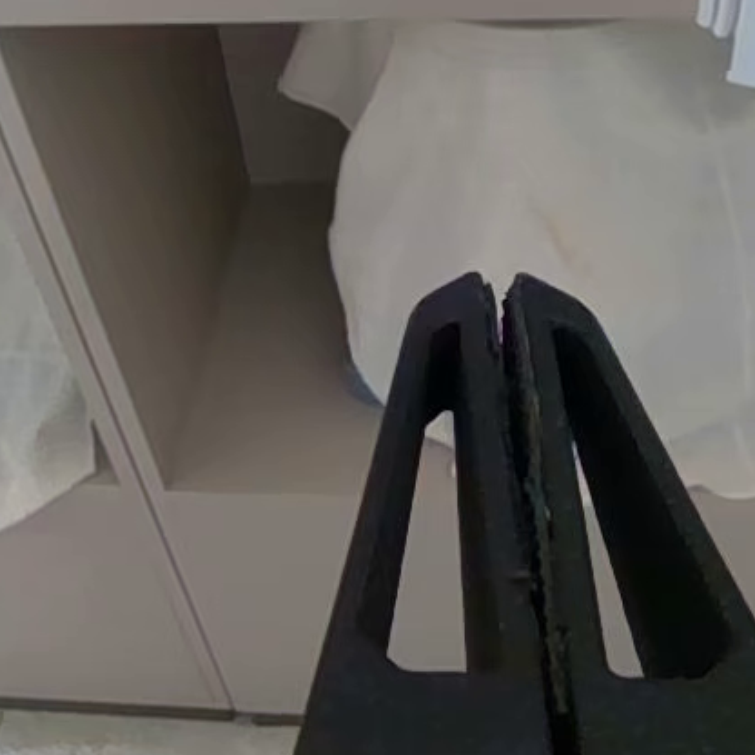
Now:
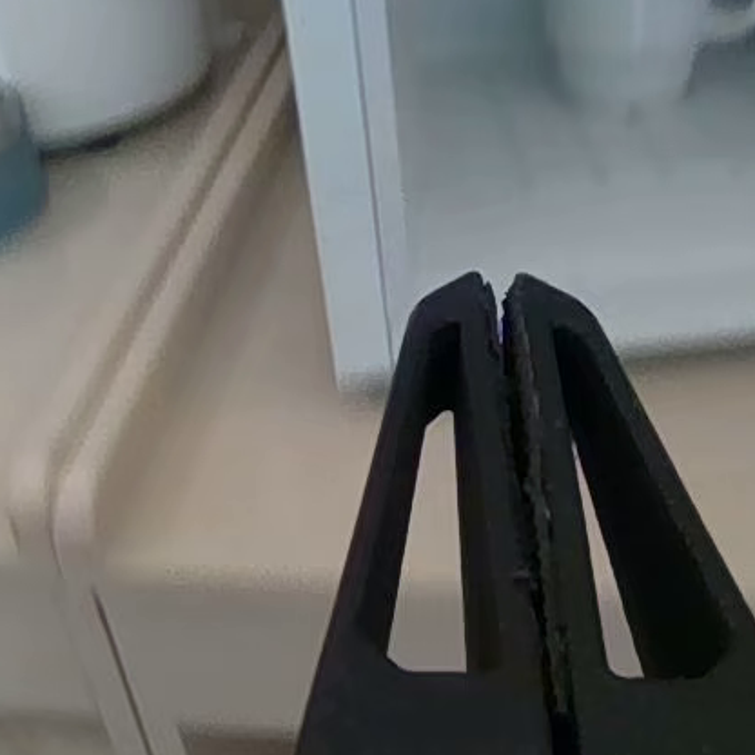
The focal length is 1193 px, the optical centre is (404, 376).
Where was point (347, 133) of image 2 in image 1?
out of view
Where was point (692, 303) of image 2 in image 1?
out of view
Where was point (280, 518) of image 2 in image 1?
out of view
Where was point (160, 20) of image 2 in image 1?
out of view
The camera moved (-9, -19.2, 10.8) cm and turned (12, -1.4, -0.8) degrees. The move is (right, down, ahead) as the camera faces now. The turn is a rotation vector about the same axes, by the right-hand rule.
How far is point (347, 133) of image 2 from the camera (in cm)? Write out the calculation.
Same point in image 1: out of view, so can't triangulate
Estimated depth ≈ 39.4 cm
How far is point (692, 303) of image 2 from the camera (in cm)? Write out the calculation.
Same point in image 1: out of view, so can't triangulate
Estimated depth ≈ 45.3 cm
